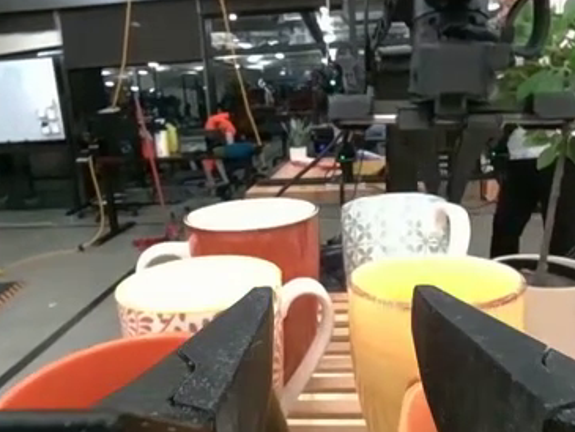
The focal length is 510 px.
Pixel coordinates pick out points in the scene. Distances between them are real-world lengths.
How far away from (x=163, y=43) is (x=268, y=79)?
1.091 m

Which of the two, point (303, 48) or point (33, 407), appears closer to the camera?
point (33, 407)

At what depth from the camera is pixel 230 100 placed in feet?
16.646

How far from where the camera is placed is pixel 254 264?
0.292 meters

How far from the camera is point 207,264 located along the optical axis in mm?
295

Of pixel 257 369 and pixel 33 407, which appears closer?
pixel 257 369

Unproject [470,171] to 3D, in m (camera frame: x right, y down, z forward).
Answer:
(0.147, -0.036, 0.408)

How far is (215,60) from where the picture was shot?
16.544ft

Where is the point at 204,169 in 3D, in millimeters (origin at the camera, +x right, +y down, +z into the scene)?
(-800, -447, 4932)

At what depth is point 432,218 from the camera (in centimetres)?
40.6

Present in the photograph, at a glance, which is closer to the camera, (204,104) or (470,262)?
(470,262)

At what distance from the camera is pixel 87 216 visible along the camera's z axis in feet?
17.873

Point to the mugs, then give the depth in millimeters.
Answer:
[386, 350], 238 millimeters

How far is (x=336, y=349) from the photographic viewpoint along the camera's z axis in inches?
17.20

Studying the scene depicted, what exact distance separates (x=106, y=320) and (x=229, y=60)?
3.015m

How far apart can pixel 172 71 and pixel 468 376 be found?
5.313 m

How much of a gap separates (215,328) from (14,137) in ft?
18.686

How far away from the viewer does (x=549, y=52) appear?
1.758 feet
